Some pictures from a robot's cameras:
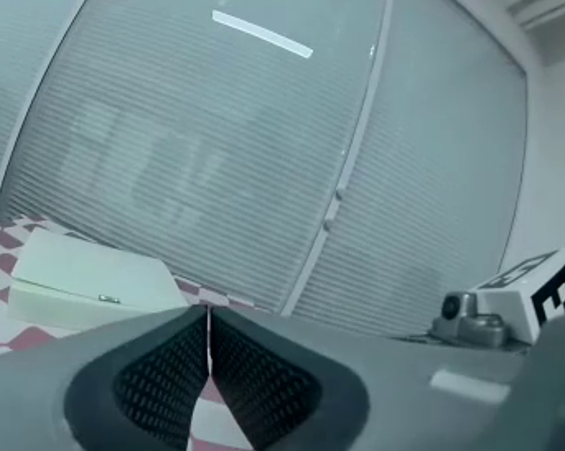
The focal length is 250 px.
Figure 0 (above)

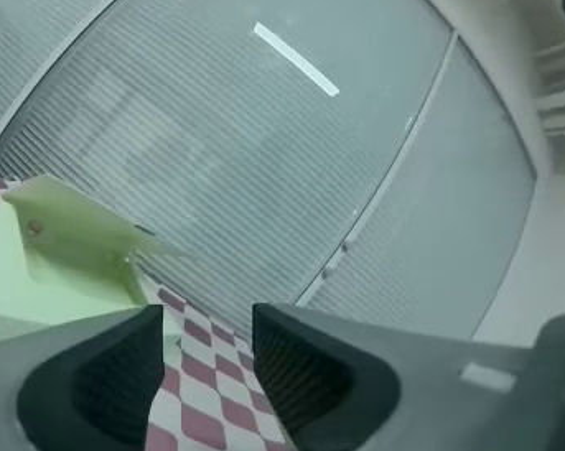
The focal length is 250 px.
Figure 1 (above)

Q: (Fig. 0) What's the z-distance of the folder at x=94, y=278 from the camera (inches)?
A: 13.8 inches
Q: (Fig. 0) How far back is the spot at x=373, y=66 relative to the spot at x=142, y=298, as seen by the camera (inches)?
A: 16.6 inches
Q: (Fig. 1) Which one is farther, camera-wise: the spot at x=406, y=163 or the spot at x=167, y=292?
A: The spot at x=406, y=163
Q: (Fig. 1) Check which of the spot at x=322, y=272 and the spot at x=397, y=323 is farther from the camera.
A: The spot at x=397, y=323
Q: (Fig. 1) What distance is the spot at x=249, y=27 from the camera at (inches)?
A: 25.3 inches
